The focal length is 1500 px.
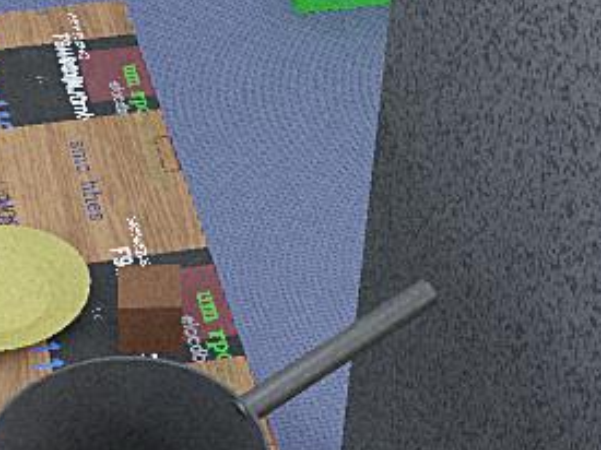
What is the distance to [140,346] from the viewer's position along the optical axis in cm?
123.5

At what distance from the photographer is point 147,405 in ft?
3.62

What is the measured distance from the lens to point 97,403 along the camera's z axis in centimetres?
109.5

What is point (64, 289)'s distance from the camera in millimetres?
1282

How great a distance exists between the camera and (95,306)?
128.2 cm

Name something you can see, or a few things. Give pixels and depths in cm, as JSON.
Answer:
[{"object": "plate", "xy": [1, 287], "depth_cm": 128.9}, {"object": "cube", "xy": [149, 309], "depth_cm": 121.0}]
